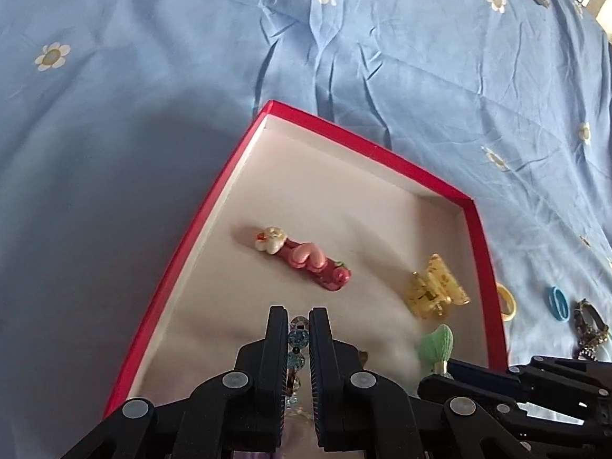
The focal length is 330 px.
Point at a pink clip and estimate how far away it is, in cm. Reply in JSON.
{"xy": [333, 274], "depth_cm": 18.8}
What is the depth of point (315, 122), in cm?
26.0
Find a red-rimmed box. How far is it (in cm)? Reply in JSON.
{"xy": [300, 174], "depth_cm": 24.9}
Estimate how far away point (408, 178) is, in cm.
28.0
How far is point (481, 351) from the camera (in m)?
0.20
